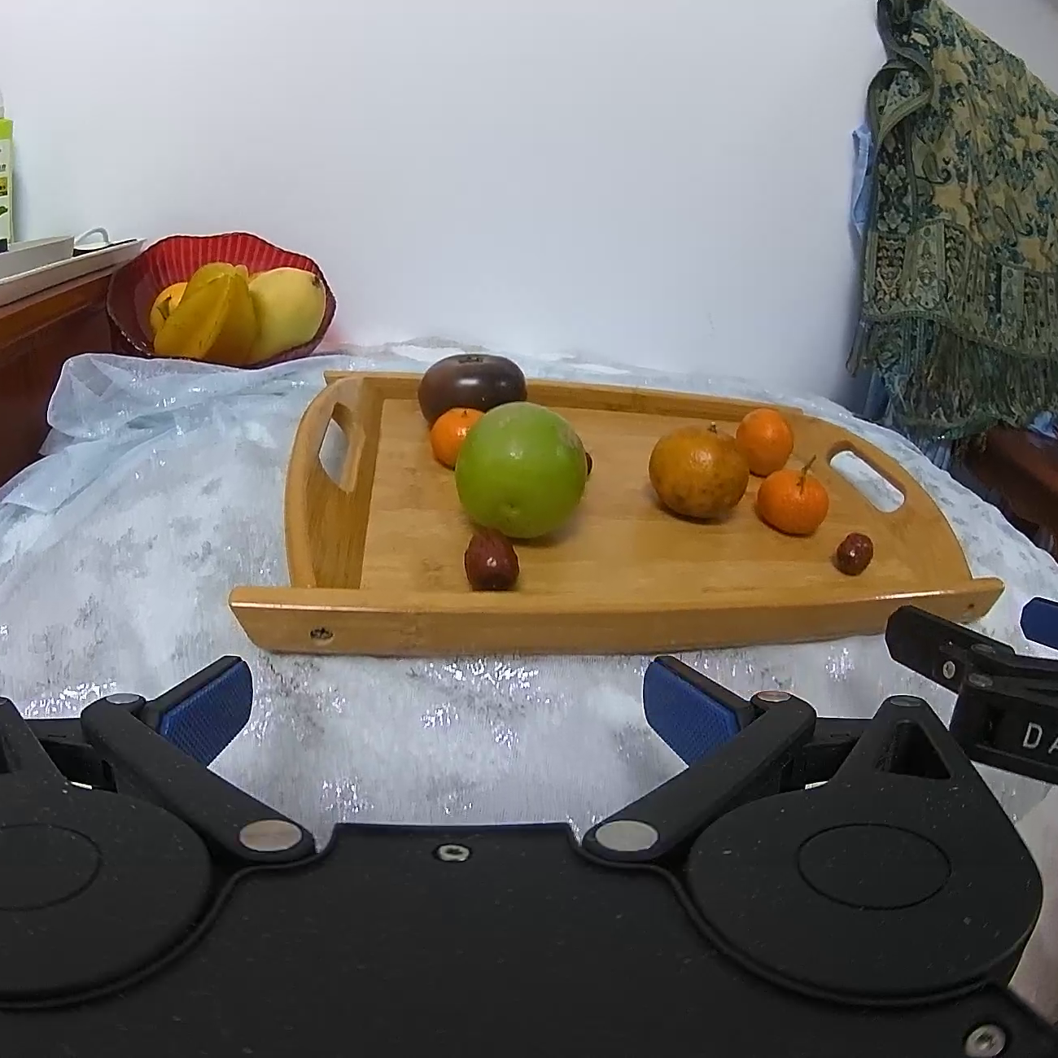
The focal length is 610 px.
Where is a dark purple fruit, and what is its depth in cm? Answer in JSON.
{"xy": [465, 380], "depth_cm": 35.0}
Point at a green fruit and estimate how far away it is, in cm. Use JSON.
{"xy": [520, 468], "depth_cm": 24.7}
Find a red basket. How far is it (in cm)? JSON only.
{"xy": [168, 262], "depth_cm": 55.3}
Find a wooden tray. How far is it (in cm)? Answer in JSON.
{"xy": [628, 578], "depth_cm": 25.9}
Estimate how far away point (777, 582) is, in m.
0.260
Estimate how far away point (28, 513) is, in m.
0.293
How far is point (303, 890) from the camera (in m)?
0.051
